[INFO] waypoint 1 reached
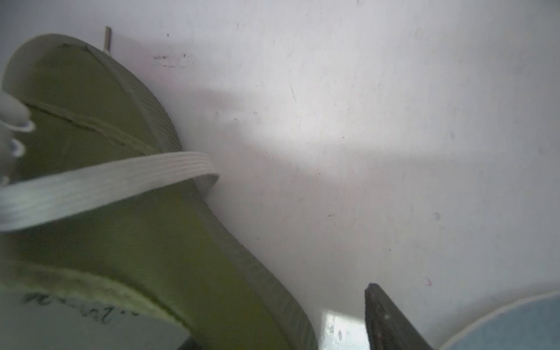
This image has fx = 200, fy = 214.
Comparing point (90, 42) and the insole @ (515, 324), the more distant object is point (90, 42).
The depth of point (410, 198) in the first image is 10.6cm.
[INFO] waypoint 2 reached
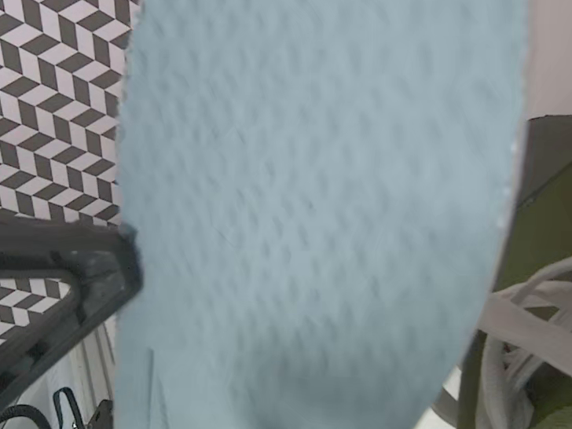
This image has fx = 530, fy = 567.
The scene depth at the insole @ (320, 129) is 8.1cm.
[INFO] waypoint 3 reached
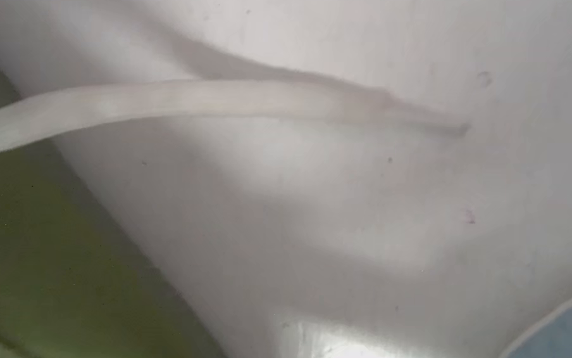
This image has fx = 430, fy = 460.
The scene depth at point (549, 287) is 11.5cm.
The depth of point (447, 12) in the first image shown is 10.6cm.
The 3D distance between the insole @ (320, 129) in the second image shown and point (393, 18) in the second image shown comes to 1.9cm.
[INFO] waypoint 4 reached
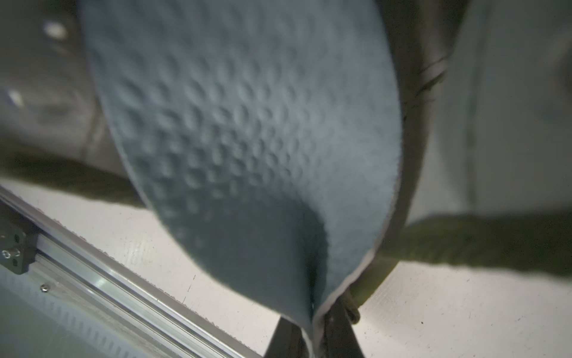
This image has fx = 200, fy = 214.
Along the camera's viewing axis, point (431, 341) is 17.2cm out.
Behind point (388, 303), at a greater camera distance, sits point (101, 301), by 6.3cm.
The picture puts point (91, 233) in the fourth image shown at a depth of 21.1cm.
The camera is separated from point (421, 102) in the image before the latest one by 11.5cm.
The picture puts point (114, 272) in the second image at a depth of 12.6cm.
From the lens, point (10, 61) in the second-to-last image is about 13.7cm away.
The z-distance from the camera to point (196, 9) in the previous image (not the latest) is 12.2cm.
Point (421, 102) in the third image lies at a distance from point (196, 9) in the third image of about 6.7cm.
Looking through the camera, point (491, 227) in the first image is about 9.7cm away.
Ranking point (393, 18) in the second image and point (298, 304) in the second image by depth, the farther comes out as point (298, 304) in the second image.
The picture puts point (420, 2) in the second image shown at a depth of 6.5cm.
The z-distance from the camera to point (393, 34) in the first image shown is 11.1cm.
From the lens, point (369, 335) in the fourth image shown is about 18.1cm away.
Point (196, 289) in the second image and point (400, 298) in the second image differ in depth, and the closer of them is point (400, 298) in the second image.
